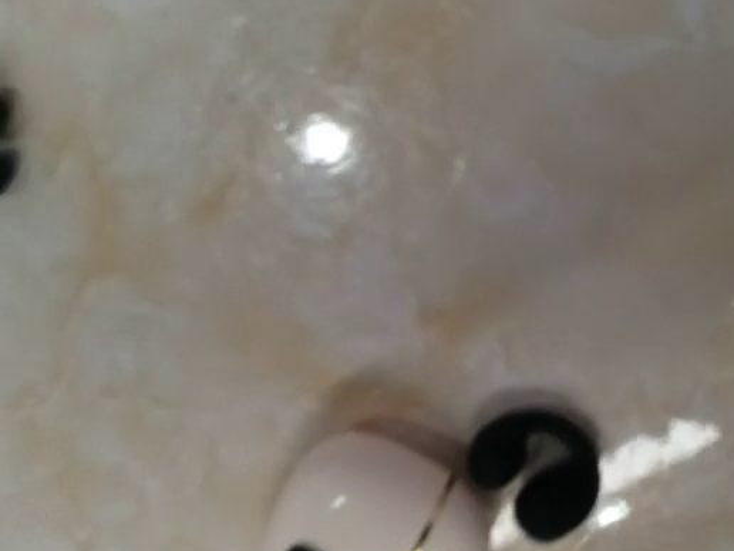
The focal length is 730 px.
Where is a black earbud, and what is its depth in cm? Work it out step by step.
Location: (558, 497)
Edges: (493, 420), (588, 513)
Size in pixels = √((588 - 493)² + (513 - 420)²) = 133 px
Real size ≈ 2.6 cm
Depth = focal length × real size / size in pixels = 730 × 2.6 / 133 = 14.3 cm
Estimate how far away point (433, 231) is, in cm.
14.1
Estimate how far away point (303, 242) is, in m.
0.147
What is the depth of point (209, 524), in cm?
17.2
